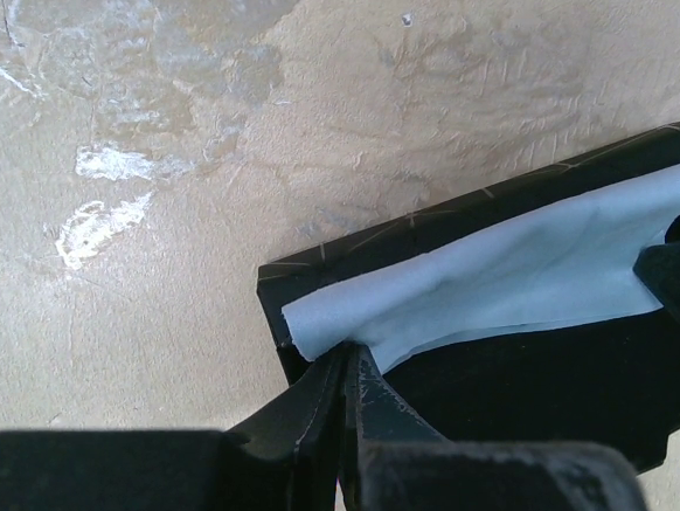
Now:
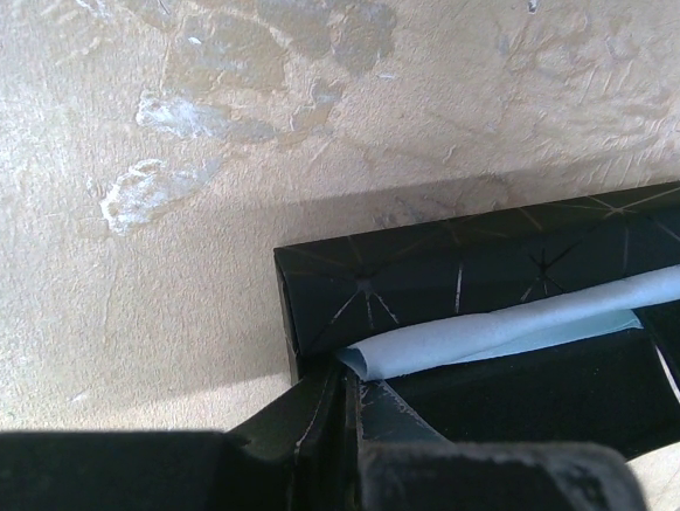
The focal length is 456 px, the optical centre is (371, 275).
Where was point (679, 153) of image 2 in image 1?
[610, 126]
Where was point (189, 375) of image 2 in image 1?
[151, 393]
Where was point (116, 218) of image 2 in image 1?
[69, 254]
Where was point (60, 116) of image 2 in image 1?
[16, 176]
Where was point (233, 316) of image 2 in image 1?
[182, 333]
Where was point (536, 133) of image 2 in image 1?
[443, 129]
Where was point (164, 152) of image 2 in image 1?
[101, 194]
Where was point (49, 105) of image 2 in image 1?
[8, 169]
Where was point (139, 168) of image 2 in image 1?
[83, 210]
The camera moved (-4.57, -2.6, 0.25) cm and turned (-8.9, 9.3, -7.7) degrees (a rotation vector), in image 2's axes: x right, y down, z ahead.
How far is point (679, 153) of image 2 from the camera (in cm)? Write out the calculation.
Match in image 1: (610, 126)
Lens distortion: small
With the camera's turn undone = (610, 126) rotated by (8.9, -9.3, 7.7) degrees = (555, 86)
Parallax in x = 555 - 679 = -124 px
Pixels from centre = 555 - 371 = 184 px
Depth = (focal length * move right - pixels from centre * move ahead) / parallax = (456 * (-4.57) - 184 * 0.25) / (-124) = (-2083.92 - 46) / (-124) = -2129.92 / (-124) = 17.2 cm
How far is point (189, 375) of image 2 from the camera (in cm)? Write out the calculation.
Match in image 1: (151, 393)
Lens distortion: small
With the camera's turn undone = (151, 393) rotated by (8.9, -9.3, 7.7) degrees = (47, 290)
Parallax in x = 47 - 189 = -142 px
Pixels from centre = 47 - 371 = -324 px
Depth = (focal length * move right - pixels from centre * move ahead) / parallax = (456 * (-4.57) - (-324) * 0.25) / (-142) = (-2083.92 - (-81)) / (-142) = -2002.92 / (-142) = 14.1 cm
